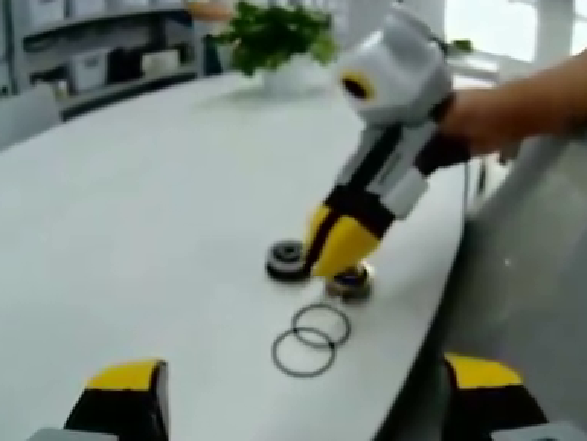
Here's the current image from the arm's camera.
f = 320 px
Which has the larger depth value, point [211, 278] or point [409, 359]?
A) point [211, 278]
B) point [409, 359]
A
What's the depth of point [343, 2] in this frame?
A) 1.04 m
B) 1.97 m
C) 3.73 m
D) 0.55 m
C
Depth to point [151, 17], please.
A) 1.50 m
B) 0.98 m
C) 2.28 m
C
What's the distance to point [357, 162] from the camera position?
A) 0.46 m
B) 0.25 m
C) 0.84 m
B
